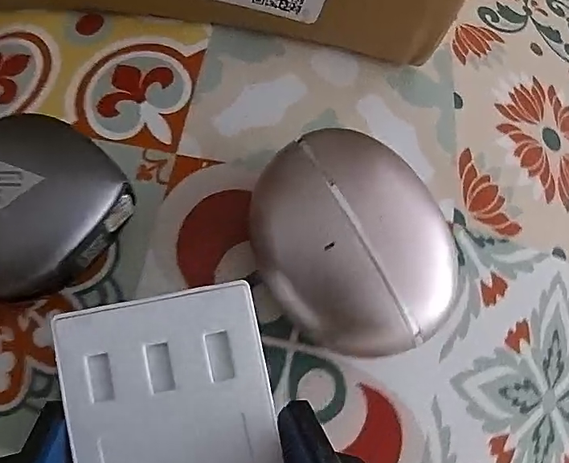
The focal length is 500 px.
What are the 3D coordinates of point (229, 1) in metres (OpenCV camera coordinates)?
(-0.015, -0.076, 0.151)

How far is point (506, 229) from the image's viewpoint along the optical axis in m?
0.16

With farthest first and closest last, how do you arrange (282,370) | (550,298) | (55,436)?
(550,298)
(282,370)
(55,436)

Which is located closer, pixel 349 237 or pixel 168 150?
pixel 349 237

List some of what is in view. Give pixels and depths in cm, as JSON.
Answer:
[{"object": "silver oval case", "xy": [354, 240], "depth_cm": 11.8}, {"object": "white USB hub", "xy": [177, 443], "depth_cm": 10.0}]

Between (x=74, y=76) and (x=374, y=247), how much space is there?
0.378 feet

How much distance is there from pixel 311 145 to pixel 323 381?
0.06 m

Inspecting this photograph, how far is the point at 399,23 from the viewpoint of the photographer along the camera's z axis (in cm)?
14.9

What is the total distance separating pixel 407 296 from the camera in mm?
118

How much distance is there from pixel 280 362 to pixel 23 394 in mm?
74

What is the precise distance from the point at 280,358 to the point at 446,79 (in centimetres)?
12.1

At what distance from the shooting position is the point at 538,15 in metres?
0.20

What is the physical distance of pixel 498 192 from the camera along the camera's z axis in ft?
0.54

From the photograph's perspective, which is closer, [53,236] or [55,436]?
[55,436]

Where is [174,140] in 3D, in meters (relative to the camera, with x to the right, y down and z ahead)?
(-0.034, -0.029, 0.152)

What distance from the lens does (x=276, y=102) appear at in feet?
0.53

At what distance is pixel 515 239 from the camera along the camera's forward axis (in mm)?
159

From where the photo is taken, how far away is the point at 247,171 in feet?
0.50
